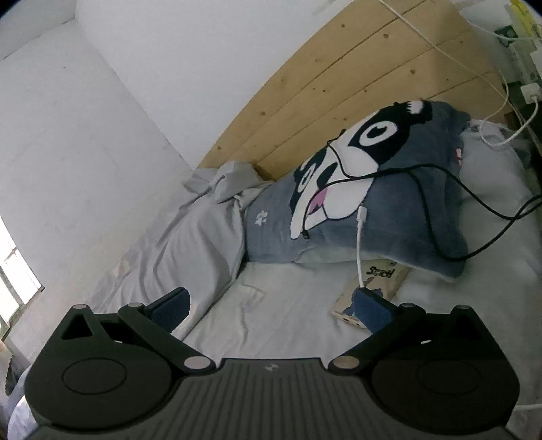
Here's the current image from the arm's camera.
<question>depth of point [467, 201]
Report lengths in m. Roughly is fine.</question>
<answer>approx. 0.28 m</answer>
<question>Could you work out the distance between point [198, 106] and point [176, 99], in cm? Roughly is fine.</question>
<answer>approx. 17 cm</answer>
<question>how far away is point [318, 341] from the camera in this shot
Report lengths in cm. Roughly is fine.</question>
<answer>approx. 31 cm</answer>
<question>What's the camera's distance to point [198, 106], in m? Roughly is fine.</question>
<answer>approx. 1.04 m</answer>
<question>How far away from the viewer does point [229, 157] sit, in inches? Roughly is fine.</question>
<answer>approx. 42 in</answer>
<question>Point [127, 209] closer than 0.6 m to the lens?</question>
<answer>no</answer>
